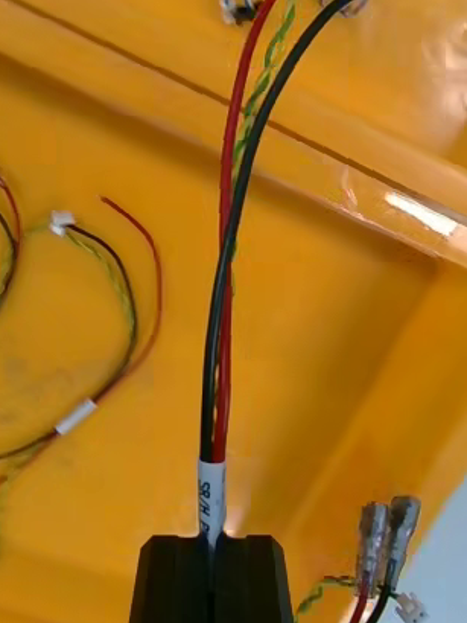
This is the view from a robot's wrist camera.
Relative to the camera, the point at (67, 0) sits at a depth of 17.7 cm.
The point at (371, 146) lies at roughly 20.6 cm from the camera.
In camera coordinates, the point at (268, 160) has a depth of 20.3 cm.
The camera is separated from the point at (142, 87) by 18.9 cm.
A string stretched from the point at (163, 439) to the point at (67, 0) would measure 20.7 cm.
Depth comparison of the point at (47, 54) and the point at (163, 439): the farther is the point at (163, 439).
The camera sees the point at (189, 51) at a depth of 18.7 cm.
